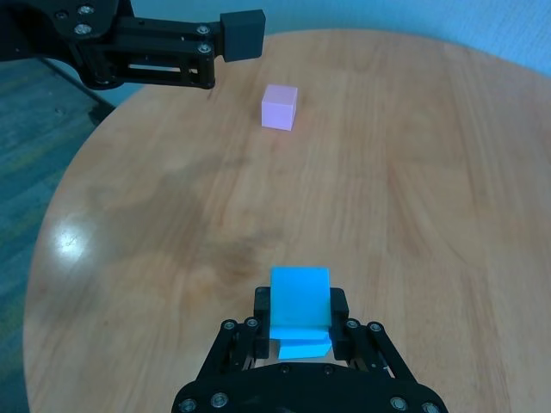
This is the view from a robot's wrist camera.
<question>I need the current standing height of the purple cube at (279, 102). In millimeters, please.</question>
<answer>31 mm</answer>
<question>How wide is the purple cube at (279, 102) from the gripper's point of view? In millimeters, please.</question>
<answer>32 mm</answer>
